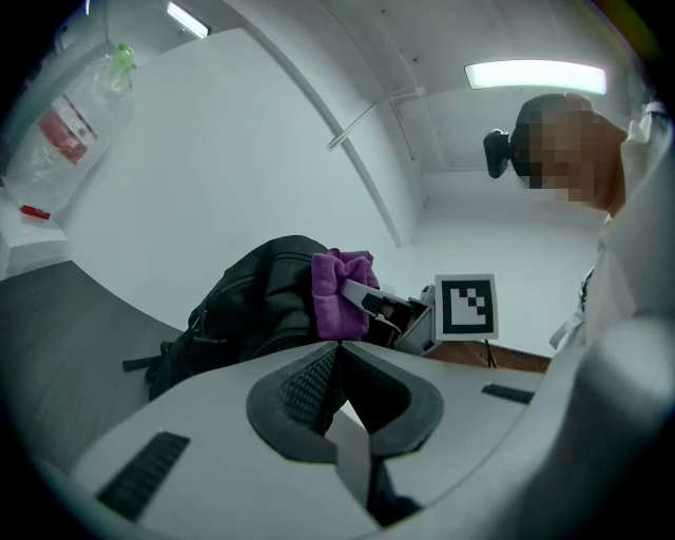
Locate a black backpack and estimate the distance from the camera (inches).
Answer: (252,302), 9 in
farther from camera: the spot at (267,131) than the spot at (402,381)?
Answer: Yes
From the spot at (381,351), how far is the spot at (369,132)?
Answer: Approximately 60 in
